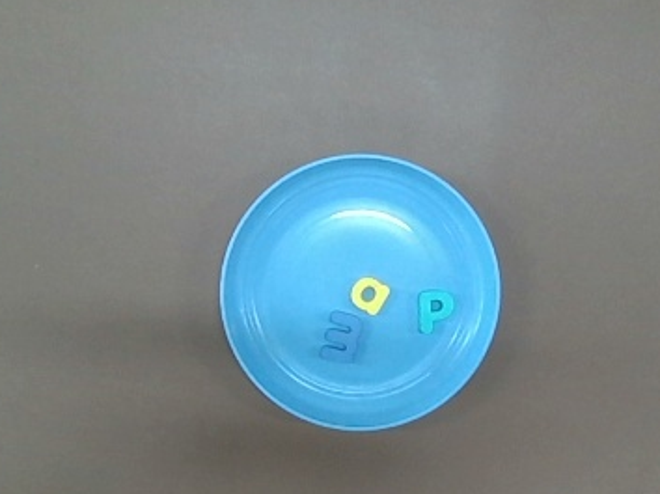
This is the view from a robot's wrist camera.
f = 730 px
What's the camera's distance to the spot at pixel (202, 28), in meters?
0.516m.

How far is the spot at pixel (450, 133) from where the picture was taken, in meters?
0.525m.

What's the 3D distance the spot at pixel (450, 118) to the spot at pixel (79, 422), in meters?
0.353m.

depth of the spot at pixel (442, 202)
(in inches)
20.2in.

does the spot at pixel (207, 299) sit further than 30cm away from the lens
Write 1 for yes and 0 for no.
1

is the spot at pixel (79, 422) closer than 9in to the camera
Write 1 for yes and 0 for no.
0

